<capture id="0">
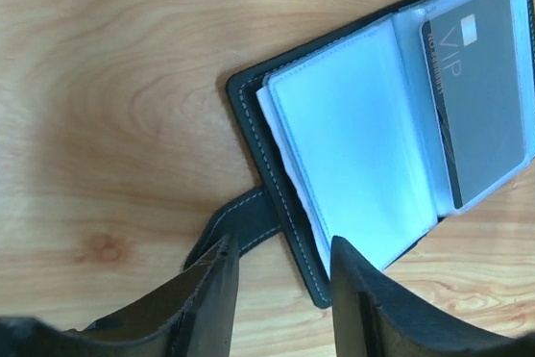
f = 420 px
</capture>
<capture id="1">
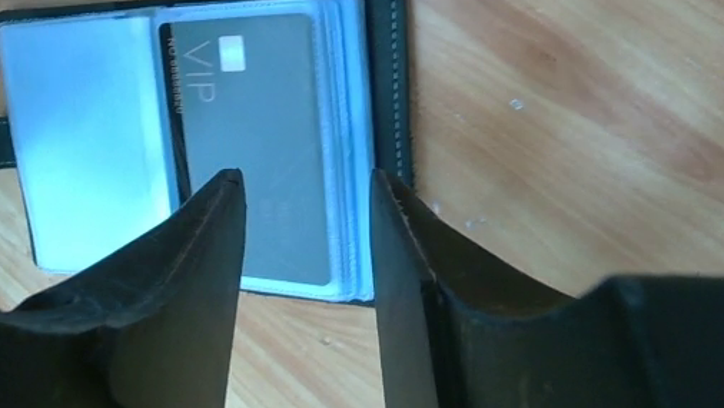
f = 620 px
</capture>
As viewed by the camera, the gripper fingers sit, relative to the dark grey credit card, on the right.
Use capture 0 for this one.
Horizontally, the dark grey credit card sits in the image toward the right.
